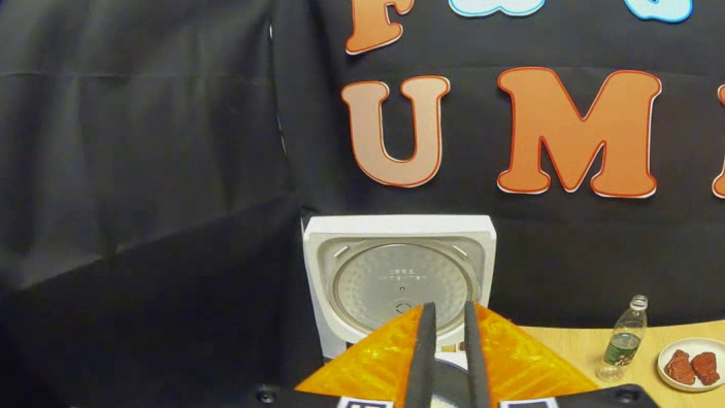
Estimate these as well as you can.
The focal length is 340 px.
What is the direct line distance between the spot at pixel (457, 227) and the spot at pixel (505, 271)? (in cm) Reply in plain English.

The segment joining the spot at pixel (457, 227) and the spot at pixel (505, 271) has a length of 45.6 centimeters.

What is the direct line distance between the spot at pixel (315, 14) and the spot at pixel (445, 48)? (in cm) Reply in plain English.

The segment joining the spot at pixel (315, 14) and the spot at pixel (445, 48) has a length of 53.5 centimeters.

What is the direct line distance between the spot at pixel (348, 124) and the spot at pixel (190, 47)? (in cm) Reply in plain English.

The segment joining the spot at pixel (348, 124) and the spot at pixel (190, 47) has a length of 53.9 centimeters.

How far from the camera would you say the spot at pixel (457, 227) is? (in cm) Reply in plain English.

Seen from the camera, the spot at pixel (457, 227) lies at a depth of 37.5 centimeters.

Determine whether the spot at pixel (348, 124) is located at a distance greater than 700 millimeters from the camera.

yes

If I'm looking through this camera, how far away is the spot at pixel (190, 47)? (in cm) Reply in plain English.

The z-distance from the camera to the spot at pixel (190, 47) is 70.6 centimeters.

